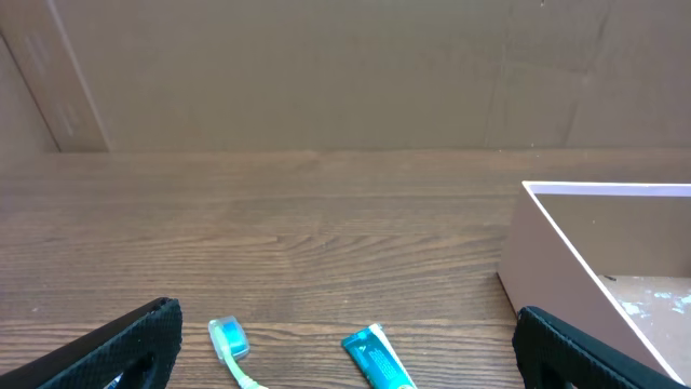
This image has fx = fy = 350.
To get my fingers lined up with the toothpaste at [365, 345], which way and how far do I move sideways in mm?
15 mm right

What's the distance to the toothpaste at [365, 345] from the camera position in mm?
270 mm

on the wrist cam picture how far up or down is the toothpaste at [365, 345] from where the fingers aim
Measure in mm.
150 mm down

